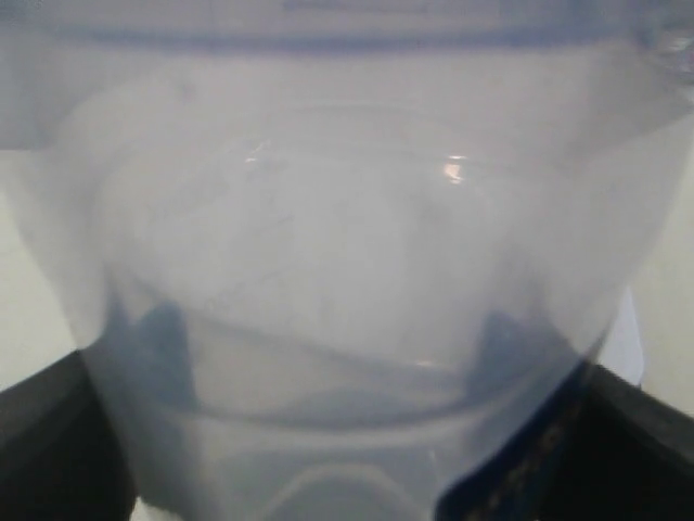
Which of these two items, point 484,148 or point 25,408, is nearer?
point 25,408

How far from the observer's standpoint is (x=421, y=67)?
0.33 metres

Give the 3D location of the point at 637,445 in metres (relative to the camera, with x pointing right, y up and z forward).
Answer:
(0.041, -0.029, 0.075)

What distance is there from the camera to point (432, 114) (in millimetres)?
317

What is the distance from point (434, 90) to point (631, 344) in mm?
182

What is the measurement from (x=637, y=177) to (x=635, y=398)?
0.26 m

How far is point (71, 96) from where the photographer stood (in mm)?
304

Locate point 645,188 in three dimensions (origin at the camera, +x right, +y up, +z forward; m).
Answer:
(0.167, 0.026, 0.300)

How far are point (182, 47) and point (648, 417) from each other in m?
0.31

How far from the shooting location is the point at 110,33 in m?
0.31

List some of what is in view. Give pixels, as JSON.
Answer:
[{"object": "container", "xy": [347, 250]}]

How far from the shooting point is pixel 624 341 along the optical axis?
0.21 m

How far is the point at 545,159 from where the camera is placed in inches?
12.03

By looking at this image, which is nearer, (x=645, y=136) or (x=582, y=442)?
(x=582, y=442)

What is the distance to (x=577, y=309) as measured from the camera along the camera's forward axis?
23.9 cm

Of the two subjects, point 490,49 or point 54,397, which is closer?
point 54,397

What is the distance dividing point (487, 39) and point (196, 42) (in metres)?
0.18

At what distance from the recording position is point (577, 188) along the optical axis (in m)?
0.29
